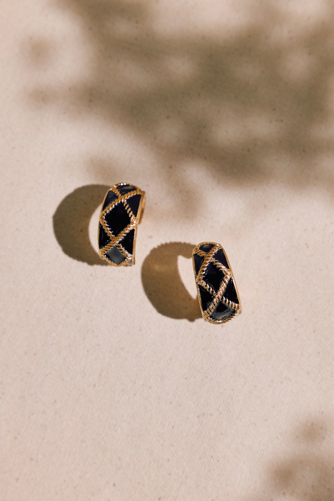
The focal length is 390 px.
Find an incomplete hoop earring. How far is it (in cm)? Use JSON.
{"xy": [120, 224], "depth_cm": 10.2}
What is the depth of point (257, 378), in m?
0.112
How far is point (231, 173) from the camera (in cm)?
11.7
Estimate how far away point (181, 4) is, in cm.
11.8
